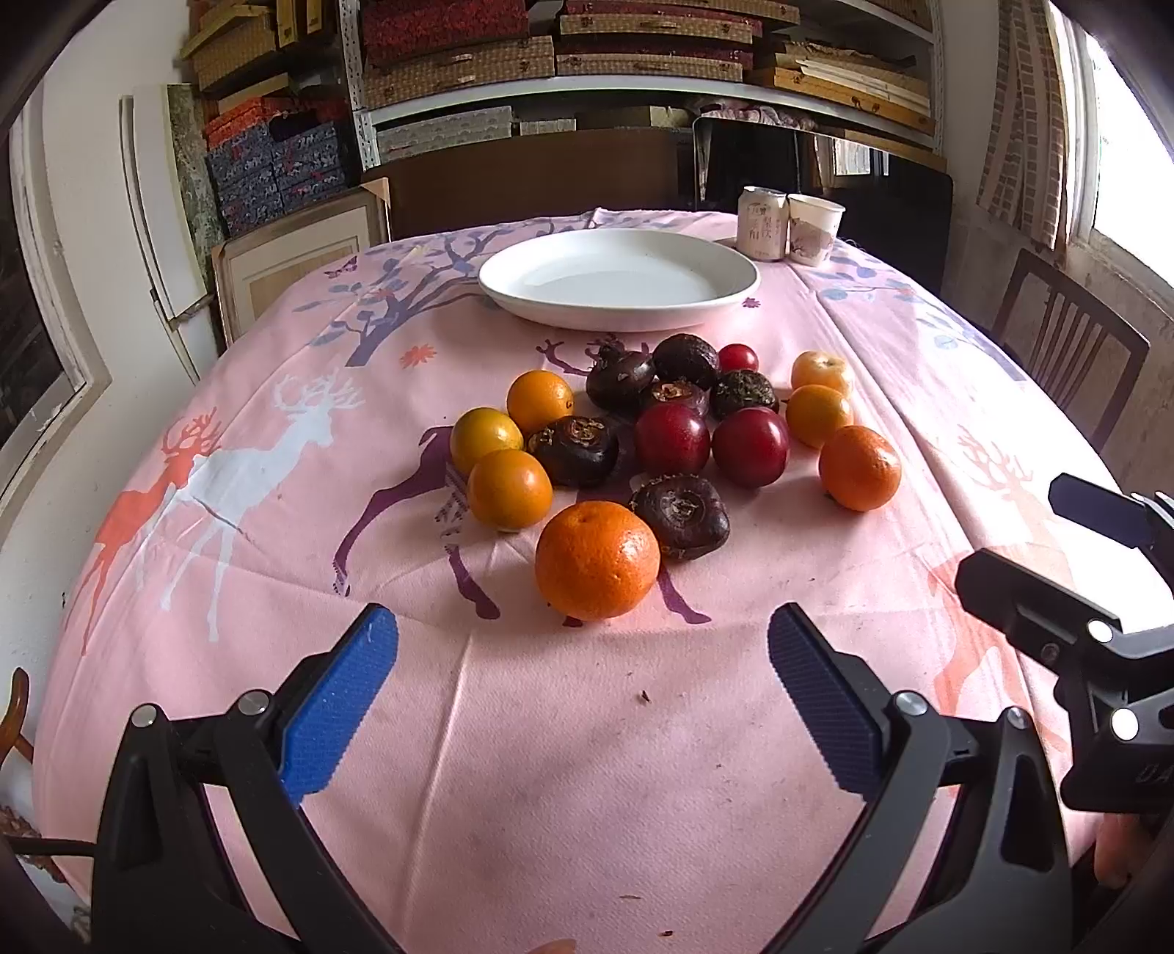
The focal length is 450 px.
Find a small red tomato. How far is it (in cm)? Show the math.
Position in the image: (752, 442)
Edge pixels: (750, 407), (750, 488)
Apparent size = 488 − 407 = 81 px
True size ≈ 3.9 cm
Depth = focal length × true size / apparent size = 450 × 3.9 / 81 = 21.7 cm
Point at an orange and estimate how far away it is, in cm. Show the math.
Position in the image: (596, 561)
Edge pixels: (536, 560), (660, 560)
Apparent size = 660 − 536 = 124 px
True size ≈ 4.5 cm
Depth = focal length × true size / apparent size = 450 × 4.5 / 124 = 16.3 cm
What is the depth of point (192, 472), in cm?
24.9
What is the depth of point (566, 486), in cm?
22.9
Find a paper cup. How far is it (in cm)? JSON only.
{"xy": [813, 216], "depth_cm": 41.7}
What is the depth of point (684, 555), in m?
0.184
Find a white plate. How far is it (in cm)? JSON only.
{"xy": [593, 279], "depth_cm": 41.8}
